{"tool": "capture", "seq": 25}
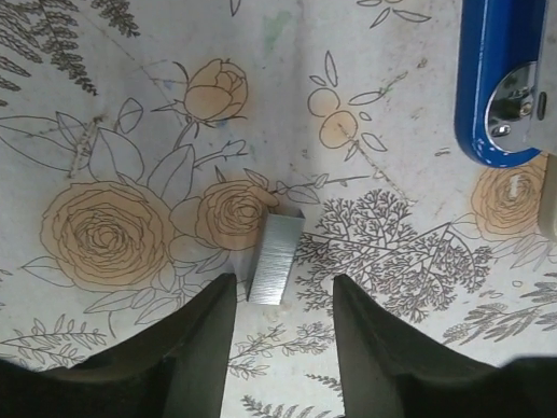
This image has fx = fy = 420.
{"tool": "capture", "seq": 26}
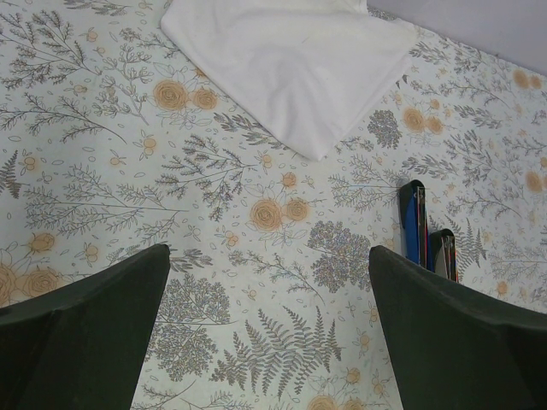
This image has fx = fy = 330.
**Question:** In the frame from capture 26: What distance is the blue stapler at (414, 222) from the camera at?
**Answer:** Depth: 44.4 cm.

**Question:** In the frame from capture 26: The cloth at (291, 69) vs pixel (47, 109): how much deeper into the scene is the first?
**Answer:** Looks like 9.1 cm.

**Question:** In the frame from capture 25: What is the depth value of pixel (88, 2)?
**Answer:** 10.7 cm.

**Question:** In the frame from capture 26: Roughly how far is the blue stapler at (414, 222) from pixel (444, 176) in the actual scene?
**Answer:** My estimate is 11.9 cm.

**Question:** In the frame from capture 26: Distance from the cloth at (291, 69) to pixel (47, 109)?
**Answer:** 28.8 cm or so.

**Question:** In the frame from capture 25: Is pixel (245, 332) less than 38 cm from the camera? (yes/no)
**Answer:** yes

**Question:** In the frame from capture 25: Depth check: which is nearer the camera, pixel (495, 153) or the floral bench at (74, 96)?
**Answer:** The floral bench at (74, 96).

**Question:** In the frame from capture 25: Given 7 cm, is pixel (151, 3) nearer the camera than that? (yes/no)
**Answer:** no

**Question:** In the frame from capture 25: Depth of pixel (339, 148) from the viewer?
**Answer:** The camera is 13.5 cm from pixel (339, 148).

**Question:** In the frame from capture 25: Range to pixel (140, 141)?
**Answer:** The depth is 12.4 cm.

